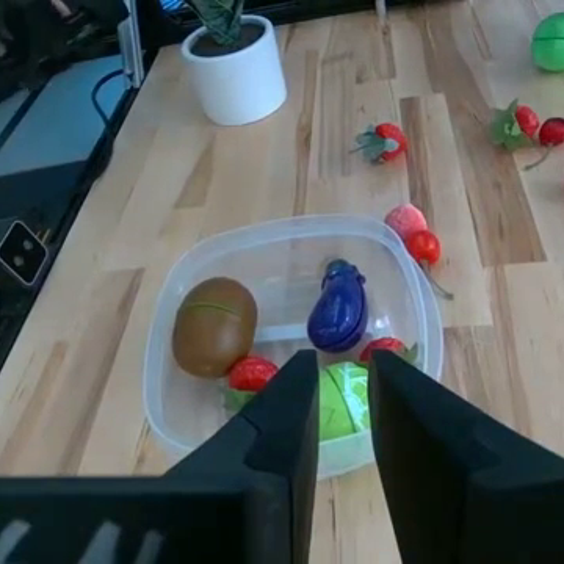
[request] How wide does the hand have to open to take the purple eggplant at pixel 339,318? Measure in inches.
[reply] 1.2 in
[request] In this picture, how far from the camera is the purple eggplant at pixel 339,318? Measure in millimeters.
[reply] 303 mm
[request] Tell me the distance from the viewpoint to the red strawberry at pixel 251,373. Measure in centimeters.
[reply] 30.3 cm
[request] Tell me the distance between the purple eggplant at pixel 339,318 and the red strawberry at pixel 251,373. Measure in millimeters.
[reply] 61 mm
